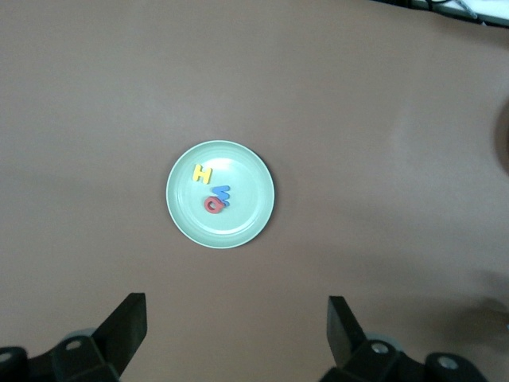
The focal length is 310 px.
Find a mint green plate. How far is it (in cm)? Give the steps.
Position in the image: (237, 167)
Edge pixels: (166, 194), (273, 194)
Size in the image = 273 - 166 = 107 px
Real size ≈ 19.9 cm
Depth = focal length * real size / size in the image = 310 * 19.9 / 107 = 57.7 cm
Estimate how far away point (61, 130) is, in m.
0.596
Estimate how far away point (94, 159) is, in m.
0.598
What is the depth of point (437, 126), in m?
0.559
